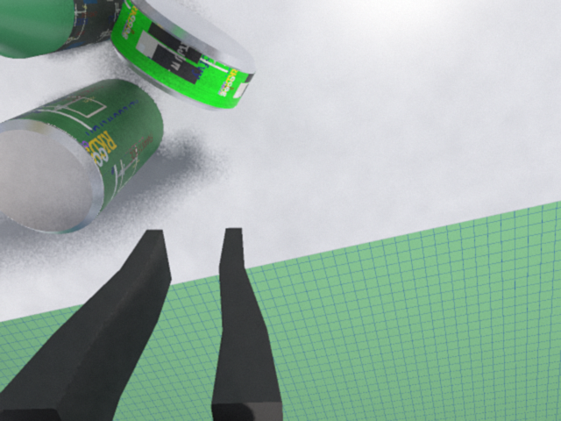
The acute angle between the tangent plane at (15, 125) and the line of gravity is 47°.
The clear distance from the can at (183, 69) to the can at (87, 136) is 3.2 cm.
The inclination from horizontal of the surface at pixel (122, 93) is 90°.
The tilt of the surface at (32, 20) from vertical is 24°.
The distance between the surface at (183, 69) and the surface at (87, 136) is 6.2 cm.
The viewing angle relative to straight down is 28°.
